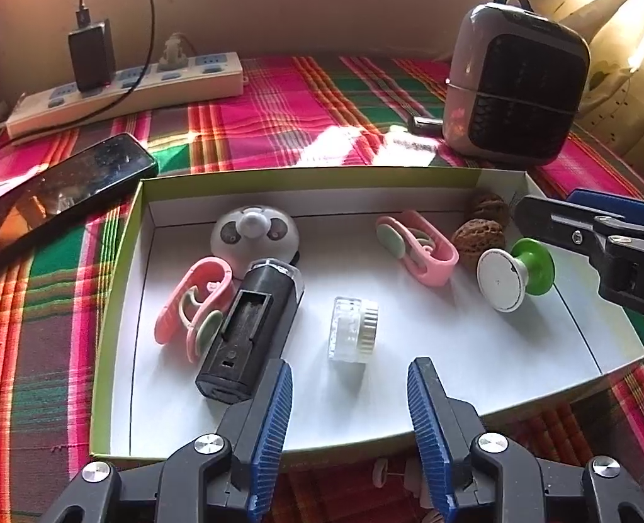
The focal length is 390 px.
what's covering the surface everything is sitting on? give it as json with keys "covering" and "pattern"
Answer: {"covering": "cloth", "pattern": "colorful plaid"}
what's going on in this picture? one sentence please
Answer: a shallow open box holding pink clips, walnuts, a clear ribbed piece and other small items sits on a table, with black and blue gripper jaws in front and a phone and power strip nearby.
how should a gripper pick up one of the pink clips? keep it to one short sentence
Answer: grip it gently across its sides so it doesn't spring open or slip.
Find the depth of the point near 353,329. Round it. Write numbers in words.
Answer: fifteen centimetres
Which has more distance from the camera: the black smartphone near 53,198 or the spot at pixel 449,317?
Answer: the black smartphone near 53,198
